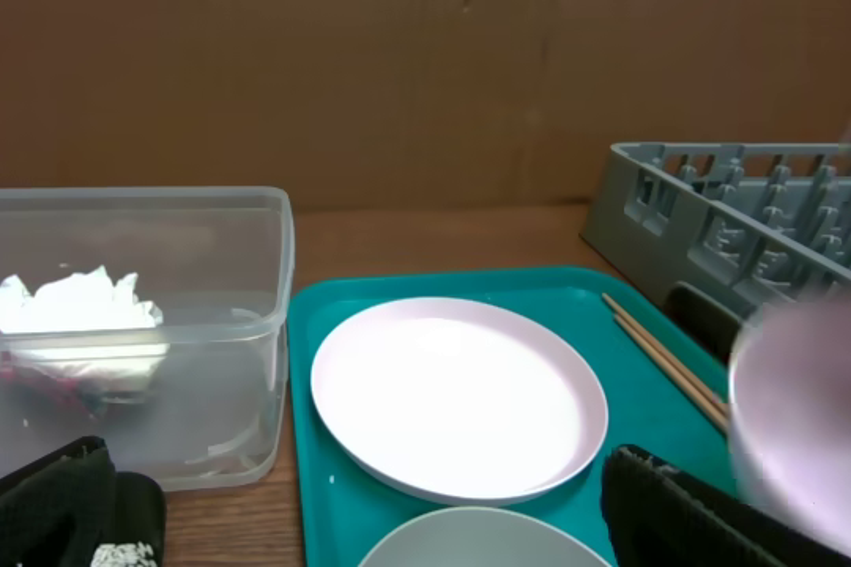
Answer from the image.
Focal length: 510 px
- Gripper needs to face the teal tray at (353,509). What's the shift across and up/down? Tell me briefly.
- 4 mm left and 154 mm down, roughly.
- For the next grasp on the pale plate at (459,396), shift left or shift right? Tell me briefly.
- Confirmed: right.
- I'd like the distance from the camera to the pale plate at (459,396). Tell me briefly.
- Maybe 342 mm.
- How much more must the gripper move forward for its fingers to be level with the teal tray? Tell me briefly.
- About 119 mm, forward only.
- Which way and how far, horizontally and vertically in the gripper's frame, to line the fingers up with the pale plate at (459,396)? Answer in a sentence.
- The gripper should go 65 mm right and 145 mm down.
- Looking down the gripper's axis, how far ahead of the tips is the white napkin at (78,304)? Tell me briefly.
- Estimated 216 mm.
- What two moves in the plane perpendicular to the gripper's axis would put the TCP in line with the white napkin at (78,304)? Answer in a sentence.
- Move 182 mm left and 83 mm down.
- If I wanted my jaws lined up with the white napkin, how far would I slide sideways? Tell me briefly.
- Close to 182 mm left.
